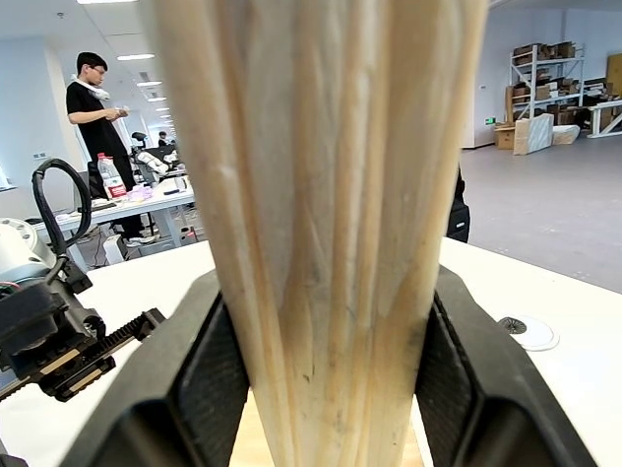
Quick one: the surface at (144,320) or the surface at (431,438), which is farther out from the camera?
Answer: surface at (144,320)
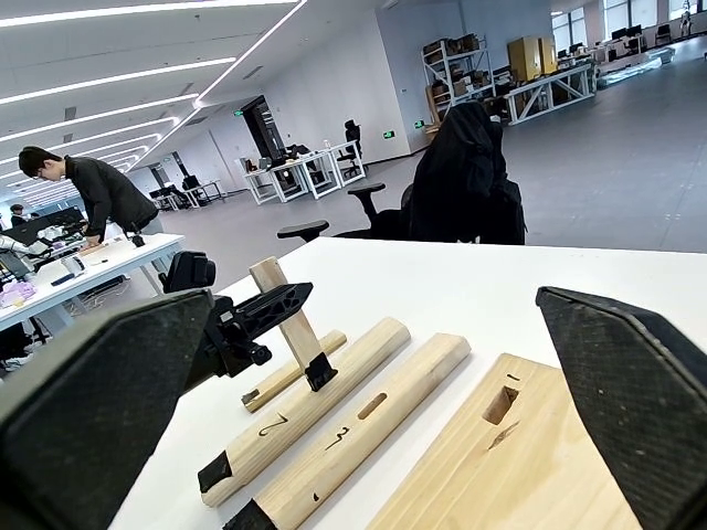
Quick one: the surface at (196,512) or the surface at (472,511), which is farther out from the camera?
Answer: surface at (196,512)
